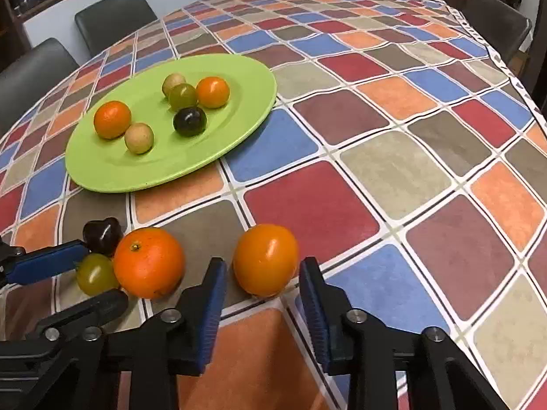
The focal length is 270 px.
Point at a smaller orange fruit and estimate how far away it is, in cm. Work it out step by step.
Position in the image: (266, 259)
Edge pixels: (256, 296), (275, 224)
Apparent size = sqrt((275 - 256)^2 + (296 - 224)^2) = 74 px
Real size: about 3.7 cm
Depth = focal length * real size / apparent size = 270 * 3.7 / 74 = 13.5 cm
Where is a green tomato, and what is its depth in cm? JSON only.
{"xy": [96, 274], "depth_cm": 13.0}
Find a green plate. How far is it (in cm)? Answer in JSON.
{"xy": [100, 170], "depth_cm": 19.5}
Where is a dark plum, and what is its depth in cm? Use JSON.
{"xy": [103, 234], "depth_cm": 15.0}
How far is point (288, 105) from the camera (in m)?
0.24
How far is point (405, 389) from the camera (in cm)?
9.3
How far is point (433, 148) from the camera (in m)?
0.19
